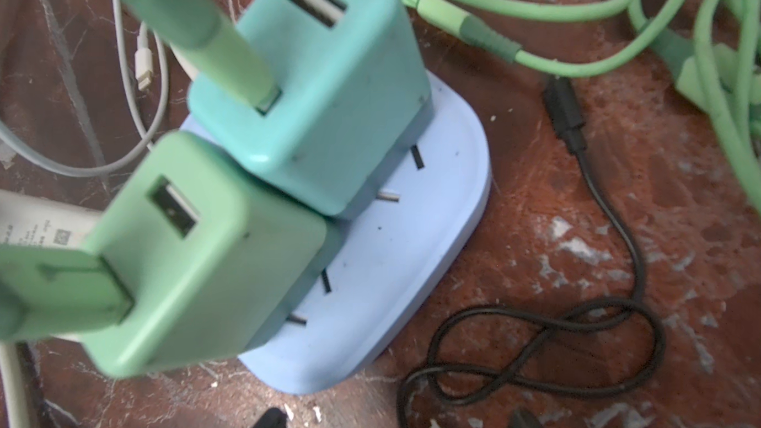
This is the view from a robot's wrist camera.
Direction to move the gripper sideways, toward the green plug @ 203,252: left.
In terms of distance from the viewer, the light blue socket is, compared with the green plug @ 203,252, farther.
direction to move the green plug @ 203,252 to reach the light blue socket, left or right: right
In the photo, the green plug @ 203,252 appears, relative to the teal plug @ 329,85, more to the left.
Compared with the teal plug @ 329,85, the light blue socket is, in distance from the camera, farther.
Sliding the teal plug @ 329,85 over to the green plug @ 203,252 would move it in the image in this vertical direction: down.
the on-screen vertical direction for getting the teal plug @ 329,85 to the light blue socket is down
